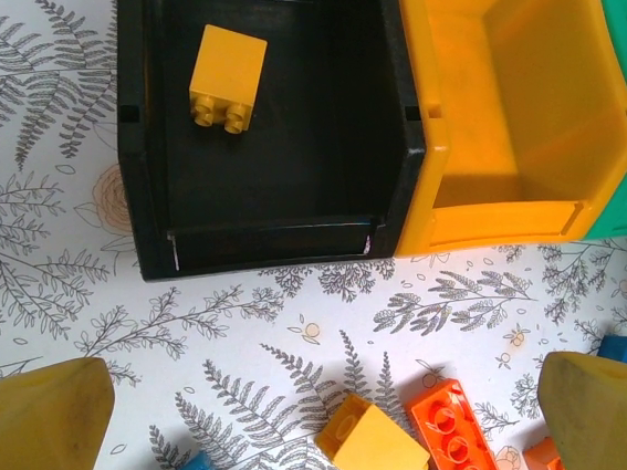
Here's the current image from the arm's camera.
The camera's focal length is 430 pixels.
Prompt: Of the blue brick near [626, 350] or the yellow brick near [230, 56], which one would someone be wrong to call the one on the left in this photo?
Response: the blue brick

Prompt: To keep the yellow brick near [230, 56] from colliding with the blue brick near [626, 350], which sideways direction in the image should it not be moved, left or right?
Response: right

